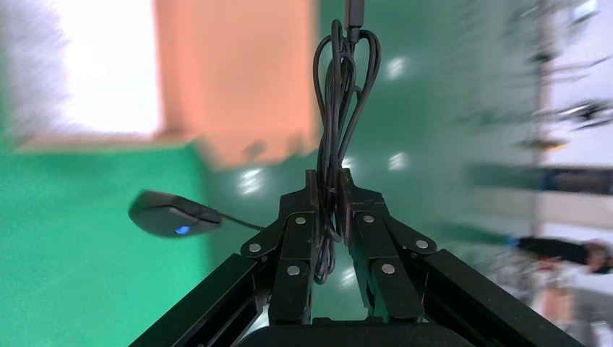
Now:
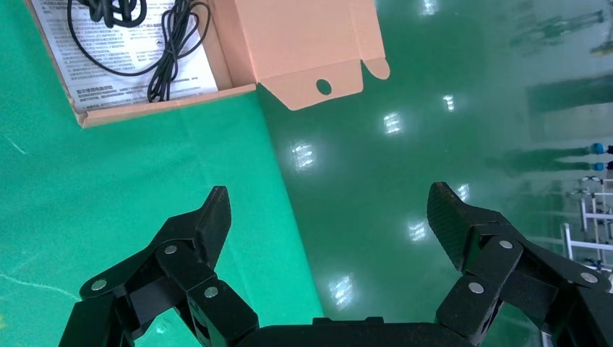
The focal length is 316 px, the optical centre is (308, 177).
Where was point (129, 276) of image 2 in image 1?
on the gripper
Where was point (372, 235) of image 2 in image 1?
hidden
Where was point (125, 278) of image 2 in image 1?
on the gripper
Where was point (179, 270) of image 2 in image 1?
on the gripper
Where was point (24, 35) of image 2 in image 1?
out of view
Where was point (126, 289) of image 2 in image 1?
on the gripper
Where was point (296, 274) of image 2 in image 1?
hidden
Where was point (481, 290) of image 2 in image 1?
on the gripper
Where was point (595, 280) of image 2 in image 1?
on the gripper
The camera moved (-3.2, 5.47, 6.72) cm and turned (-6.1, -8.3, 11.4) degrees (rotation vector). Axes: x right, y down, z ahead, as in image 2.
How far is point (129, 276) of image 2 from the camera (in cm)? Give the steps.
Same point in image 1: it moves with the camera, so can't triangulate
Depth ≈ 9.0 cm
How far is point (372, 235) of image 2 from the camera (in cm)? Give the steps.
Same point in image 1: hidden, so can't triangulate
Depth ≈ 57.4 cm
